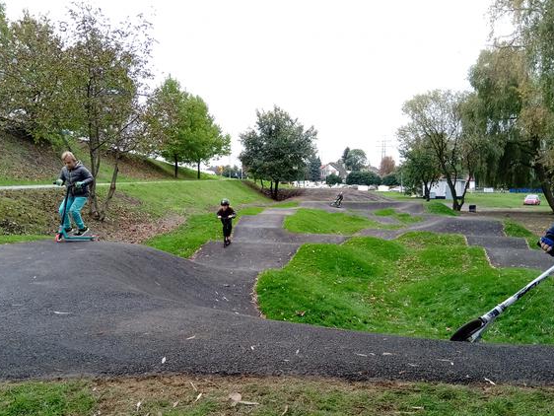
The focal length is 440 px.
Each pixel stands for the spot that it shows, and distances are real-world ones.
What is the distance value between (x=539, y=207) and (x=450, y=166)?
16.1m

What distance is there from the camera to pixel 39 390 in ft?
11.0

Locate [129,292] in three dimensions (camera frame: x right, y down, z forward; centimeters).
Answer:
(-222, 127, 653)

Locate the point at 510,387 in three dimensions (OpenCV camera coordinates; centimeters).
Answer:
(194, 150, 364)

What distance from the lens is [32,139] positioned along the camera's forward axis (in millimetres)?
34283

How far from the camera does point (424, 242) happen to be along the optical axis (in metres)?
19.6

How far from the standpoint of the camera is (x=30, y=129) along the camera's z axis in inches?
783

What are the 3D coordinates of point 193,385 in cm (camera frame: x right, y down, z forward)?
(-69, 147, 356)

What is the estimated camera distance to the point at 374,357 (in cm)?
423

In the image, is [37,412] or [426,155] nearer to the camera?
[37,412]

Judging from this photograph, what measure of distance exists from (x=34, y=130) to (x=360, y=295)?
50.8ft

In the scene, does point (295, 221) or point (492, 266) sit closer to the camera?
point (492, 266)

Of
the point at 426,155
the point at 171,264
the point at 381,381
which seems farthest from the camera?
the point at 426,155

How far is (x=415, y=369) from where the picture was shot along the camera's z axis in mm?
3983

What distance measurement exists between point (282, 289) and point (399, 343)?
18.4 feet

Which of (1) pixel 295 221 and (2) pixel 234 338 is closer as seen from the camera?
(2) pixel 234 338

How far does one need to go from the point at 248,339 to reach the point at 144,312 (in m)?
1.68

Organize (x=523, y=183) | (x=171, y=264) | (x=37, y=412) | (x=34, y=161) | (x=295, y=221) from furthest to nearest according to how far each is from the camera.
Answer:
1. (x=523, y=183)
2. (x=34, y=161)
3. (x=295, y=221)
4. (x=171, y=264)
5. (x=37, y=412)

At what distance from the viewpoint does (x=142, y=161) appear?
47.9 metres

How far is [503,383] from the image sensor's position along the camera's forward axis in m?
3.73

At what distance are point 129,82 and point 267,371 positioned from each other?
50.8 feet

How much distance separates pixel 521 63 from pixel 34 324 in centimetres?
2032

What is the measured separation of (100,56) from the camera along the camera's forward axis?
15.9m
